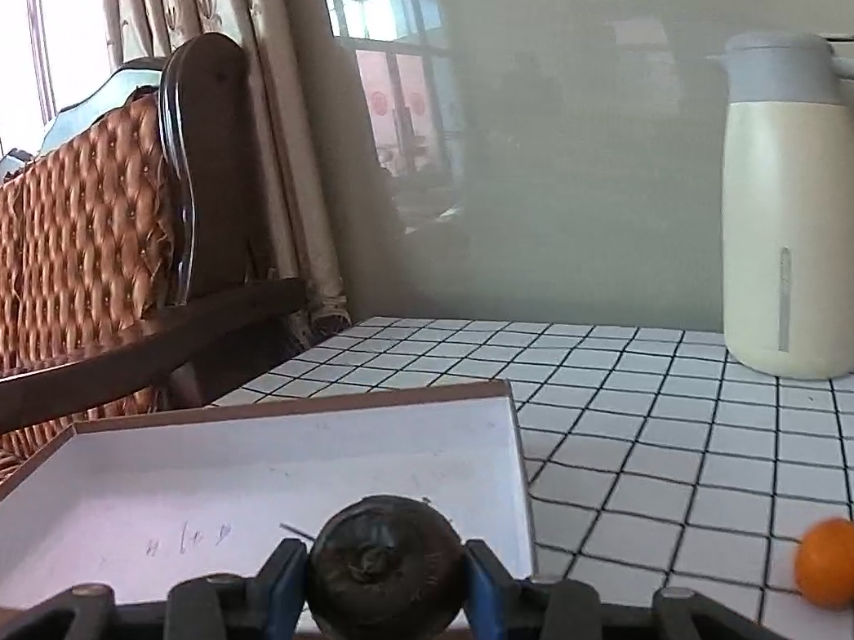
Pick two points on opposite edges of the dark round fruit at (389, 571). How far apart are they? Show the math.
True size ≈ 3.5 cm
Opposite edges: (319, 625), (450, 526)
Apparent size = √((450 - 319)² + (625 - 526)²) = 164 px
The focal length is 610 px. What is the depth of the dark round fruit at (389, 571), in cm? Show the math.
Distance from the camera = focal length × true size / apparent size = 610 × 3.5 / 164 = 13.0 cm
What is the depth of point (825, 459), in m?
0.30
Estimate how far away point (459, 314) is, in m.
0.72
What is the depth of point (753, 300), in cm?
40.7
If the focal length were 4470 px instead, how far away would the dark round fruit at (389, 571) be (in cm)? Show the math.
Distance from the camera = focal length × true size / apparent size = 4470 × 3.5 / 164 = 95.4 cm
